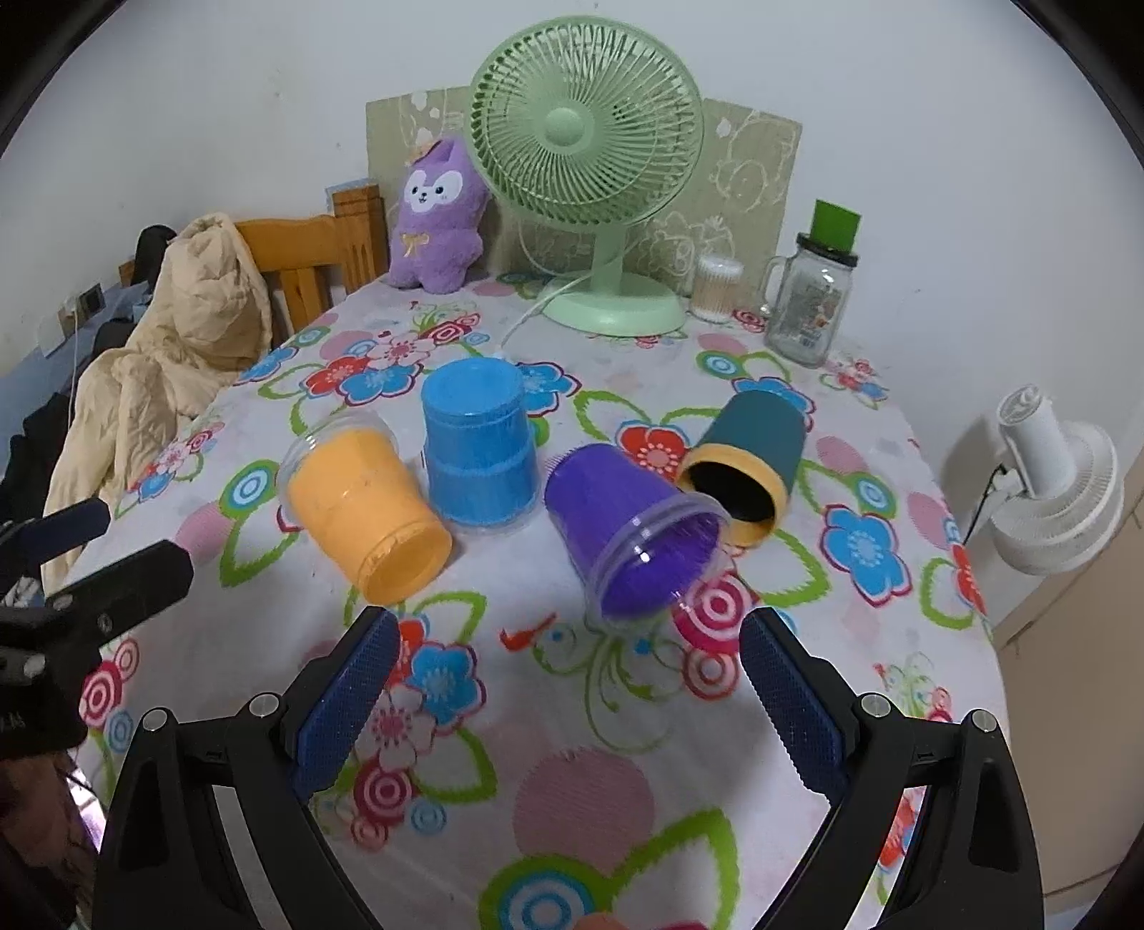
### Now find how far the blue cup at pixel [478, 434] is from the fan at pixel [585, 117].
0.275 metres

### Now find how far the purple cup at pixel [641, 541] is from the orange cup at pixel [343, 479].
0.137 metres

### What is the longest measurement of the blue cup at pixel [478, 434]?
0.091 metres

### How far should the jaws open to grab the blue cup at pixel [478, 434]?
0.057 metres

